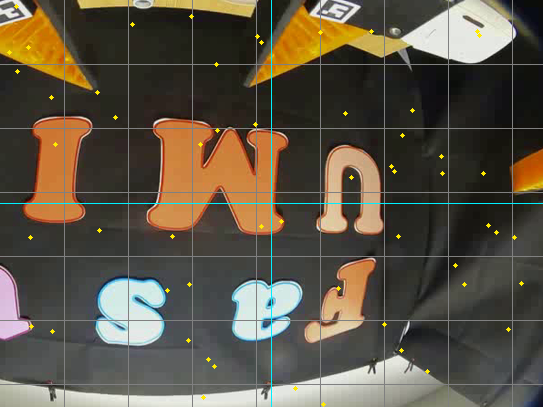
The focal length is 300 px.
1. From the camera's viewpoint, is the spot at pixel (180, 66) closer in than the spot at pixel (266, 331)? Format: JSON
{"result": true}
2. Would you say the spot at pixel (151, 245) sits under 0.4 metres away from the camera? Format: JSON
{"result": false}
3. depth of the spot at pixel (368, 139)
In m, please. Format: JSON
{"result_m": 0.916}
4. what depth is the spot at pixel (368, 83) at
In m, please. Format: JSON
{"result_m": 0.924}
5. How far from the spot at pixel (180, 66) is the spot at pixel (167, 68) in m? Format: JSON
{"result_m": 0.036}
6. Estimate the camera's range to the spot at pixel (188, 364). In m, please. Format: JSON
{"result_m": 0.736}
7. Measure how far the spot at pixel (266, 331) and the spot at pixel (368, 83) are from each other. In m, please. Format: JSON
{"result_m": 0.976}
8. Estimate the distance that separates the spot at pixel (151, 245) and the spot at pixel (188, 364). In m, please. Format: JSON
{"result_m": 0.449}
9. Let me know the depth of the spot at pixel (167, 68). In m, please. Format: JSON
{"result_m": 0.655}
